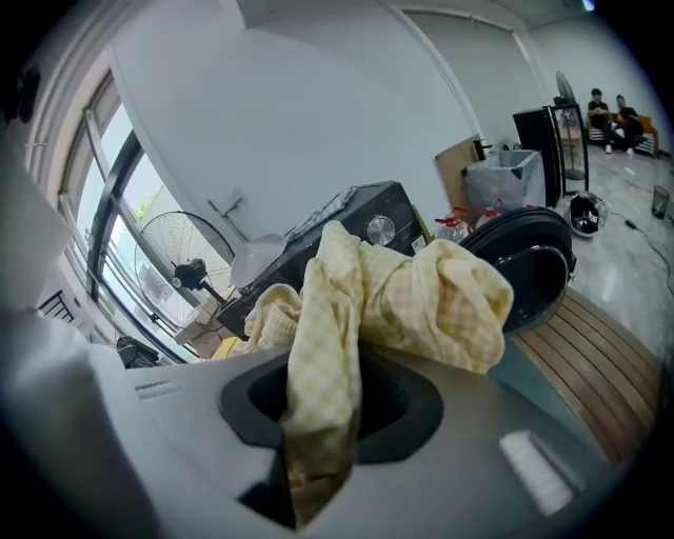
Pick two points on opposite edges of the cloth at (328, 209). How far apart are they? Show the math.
Physical size ≈ 26.5 cm
Endpoints: (287, 241), (356, 188)
Size in the image = √((356 − 287)² + (241 − 188)²) = 87 px
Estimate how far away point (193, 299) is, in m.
1.42
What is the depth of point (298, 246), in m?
0.35
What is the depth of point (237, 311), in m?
0.36
